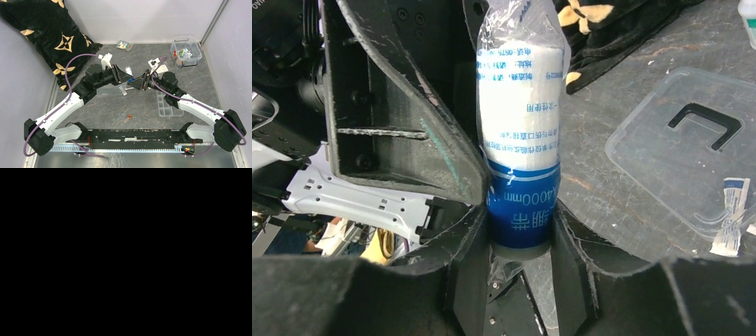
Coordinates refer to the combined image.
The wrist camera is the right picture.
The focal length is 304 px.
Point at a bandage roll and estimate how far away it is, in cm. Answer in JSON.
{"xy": [519, 105], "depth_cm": 10.1}
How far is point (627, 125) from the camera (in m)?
0.473
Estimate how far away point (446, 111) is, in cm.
11.7
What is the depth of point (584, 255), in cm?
7.6
